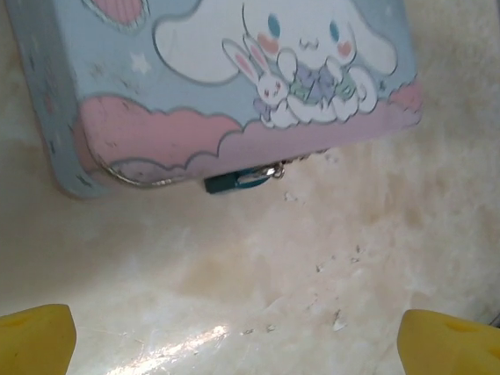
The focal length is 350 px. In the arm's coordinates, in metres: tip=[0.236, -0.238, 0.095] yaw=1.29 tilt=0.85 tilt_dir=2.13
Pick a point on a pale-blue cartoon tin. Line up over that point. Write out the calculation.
Pale-blue cartoon tin: pixel (178, 82)
Where the gripper would land: (128, 292)
Error right in the image ≈ -0.017 m, ignoring height (the point only appears right of the landing spot because of the viewpoint)
Error up in the image ≈ 0.066 m
Image right, in the arm's axes = (cos(yaw), sin(yaw)) = (cos(1.29), sin(1.29)) = (0.277, 0.961)
Image up, in the arm's axes = (-sin(yaw), cos(yaw)) = (-0.961, 0.277)
Move = error right × image right + error up × image up = -0.017 × (0.277, 0.961) + 0.066 × (-0.961, 0.277) = (-0.068, 0.002) m
Goal = tip + move = (0.236, -0.238) + (-0.068, 0.002) = (0.168, -0.236) m
Length of the move = √((-0.068)² + 0.002²) = 0.068 m
Lined up already (within 0.02 m)? 0.068 ≥ 0.02, so no
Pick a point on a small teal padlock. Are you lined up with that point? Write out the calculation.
Small teal padlock: pixel (235, 180)
Where the gripper would land: (128, 292)
Error right in the image ≈ 0.041 m
Error up in the image ≈ 0.052 m
Image right, in the arm's axes = (cos(yaw), sin(yaw)) = (cos(1.29), sin(1.29)) = (0.277, 0.961)
Image up, in the arm's axes = (-sin(yaw), cos(yaw)) = (-0.961, 0.277)
Move = error right × image right + error up × image up = 0.041 × (0.277, 0.961) + 0.052 × (-0.961, 0.277) = (-0.039, 0.054) m
Goal = tip + move = (0.236, -0.238) + (-0.039, 0.054) = (0.197, -0.184) m
Length of the move = √((-0.039)² + 0.054²) = 0.067 m
Lined up (within 0.02 m)? 0.067 ≥ 0.02, so no
